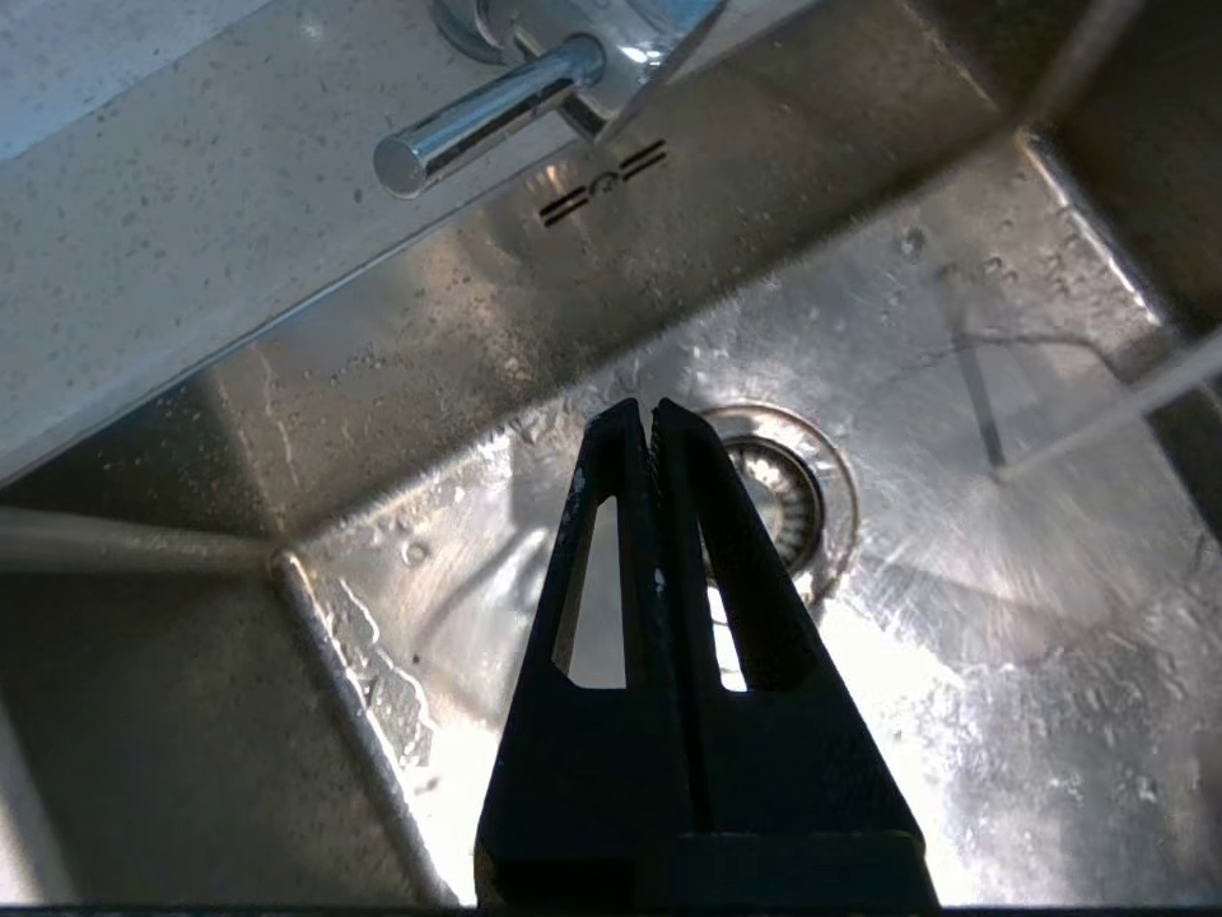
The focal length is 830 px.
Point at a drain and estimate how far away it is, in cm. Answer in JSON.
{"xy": [787, 460], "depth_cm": 45.3}
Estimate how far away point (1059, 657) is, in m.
0.428
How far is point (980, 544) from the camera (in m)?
0.441
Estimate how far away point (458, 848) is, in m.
0.443
